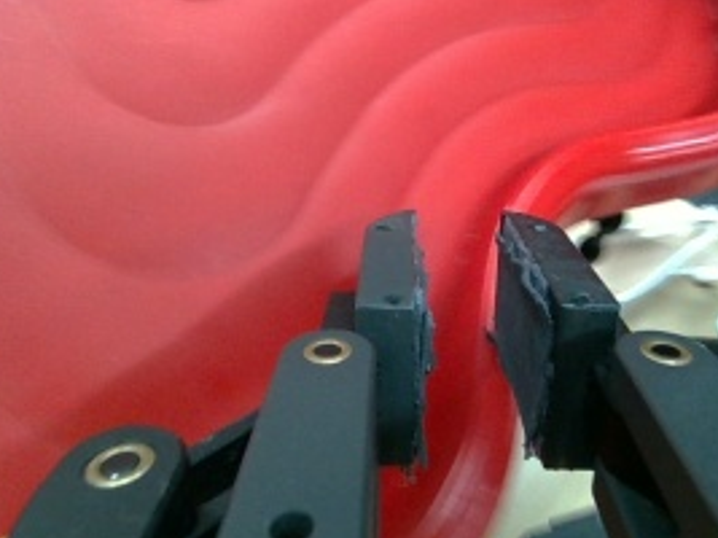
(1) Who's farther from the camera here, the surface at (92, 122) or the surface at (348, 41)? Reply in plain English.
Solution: Farther: the surface at (348, 41)
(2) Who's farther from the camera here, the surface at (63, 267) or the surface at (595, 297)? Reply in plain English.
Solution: Farther: the surface at (63, 267)
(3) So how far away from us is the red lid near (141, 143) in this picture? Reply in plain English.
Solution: I'd say 13.1 centimeters.
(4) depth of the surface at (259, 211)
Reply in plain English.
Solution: It's about 13.9 centimeters away.
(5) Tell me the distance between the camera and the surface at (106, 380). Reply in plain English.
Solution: 12.6 centimeters, roughly.
